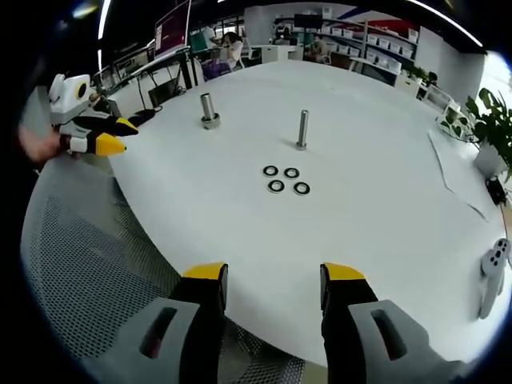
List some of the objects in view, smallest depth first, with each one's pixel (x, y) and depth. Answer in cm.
black metal washer: [276, 186]; 20.4 cm
black metal washer: [291, 173]; 21.7 cm
black metal washer: [269, 170]; 22.1 cm
silver metal bolt: [301, 144]; 24.2 cm
silver metal bolt: [210, 120]; 29.0 cm
office chair: [247, 53]; 268.4 cm

